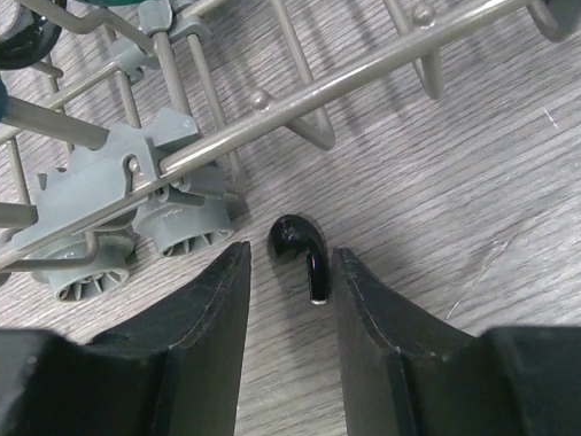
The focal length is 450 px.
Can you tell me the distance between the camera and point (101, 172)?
89mm

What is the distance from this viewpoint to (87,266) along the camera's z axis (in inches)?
6.17

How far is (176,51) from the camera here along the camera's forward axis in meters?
0.18

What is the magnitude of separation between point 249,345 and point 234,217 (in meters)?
0.05

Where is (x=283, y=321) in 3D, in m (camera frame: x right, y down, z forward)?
(-0.003, 0.037, 0.160)

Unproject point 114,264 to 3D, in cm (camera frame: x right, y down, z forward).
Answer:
(-6.4, 1.7, 16.5)

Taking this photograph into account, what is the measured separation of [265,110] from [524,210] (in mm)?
95

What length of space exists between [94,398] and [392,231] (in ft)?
0.38

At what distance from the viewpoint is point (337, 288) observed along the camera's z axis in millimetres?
141

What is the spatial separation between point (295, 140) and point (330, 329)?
68 millimetres

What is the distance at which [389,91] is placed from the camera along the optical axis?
0.15 metres

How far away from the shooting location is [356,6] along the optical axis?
0.516ft

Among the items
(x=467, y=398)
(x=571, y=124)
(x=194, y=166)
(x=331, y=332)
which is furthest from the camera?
(x=331, y=332)

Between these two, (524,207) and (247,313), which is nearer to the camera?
(524,207)

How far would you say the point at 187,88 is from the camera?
0.591 ft

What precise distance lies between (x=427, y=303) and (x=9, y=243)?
116mm

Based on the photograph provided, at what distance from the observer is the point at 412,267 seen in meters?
0.14

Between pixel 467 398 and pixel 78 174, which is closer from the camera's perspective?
pixel 467 398

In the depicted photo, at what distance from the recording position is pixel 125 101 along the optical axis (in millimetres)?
148

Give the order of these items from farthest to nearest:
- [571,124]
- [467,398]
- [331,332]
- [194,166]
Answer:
[331,332] > [571,124] > [194,166] > [467,398]

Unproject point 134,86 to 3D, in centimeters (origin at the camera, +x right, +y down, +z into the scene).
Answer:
(-6.6, -5.6, 19.0)

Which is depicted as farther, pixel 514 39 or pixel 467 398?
pixel 514 39

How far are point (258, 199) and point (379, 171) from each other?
0.04m
